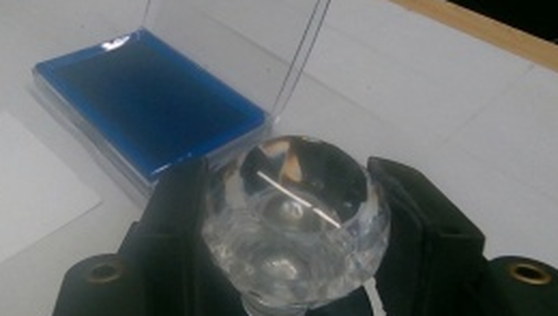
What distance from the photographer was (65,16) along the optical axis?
0.379 metres

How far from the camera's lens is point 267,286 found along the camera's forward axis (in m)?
0.077

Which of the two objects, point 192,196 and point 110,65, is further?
point 110,65

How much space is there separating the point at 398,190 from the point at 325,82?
25.9 centimetres

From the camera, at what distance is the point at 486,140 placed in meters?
0.311

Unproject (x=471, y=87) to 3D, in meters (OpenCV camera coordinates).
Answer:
(0.142, -0.052, 0.359)

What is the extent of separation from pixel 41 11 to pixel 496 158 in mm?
361

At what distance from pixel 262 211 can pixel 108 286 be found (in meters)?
0.028

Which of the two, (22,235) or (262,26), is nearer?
(22,235)

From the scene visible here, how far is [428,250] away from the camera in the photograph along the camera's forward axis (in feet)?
0.250

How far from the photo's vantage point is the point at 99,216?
0.750 feet

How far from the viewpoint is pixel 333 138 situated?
0.966 ft

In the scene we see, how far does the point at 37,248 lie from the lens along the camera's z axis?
0.689ft

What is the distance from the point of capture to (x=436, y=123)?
319mm

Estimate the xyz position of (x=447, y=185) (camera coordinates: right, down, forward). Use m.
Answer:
(0.096, 0.016, 0.274)

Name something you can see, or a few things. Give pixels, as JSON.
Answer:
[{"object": "clear glass knob", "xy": [295, 216]}]

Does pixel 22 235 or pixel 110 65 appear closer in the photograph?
pixel 22 235
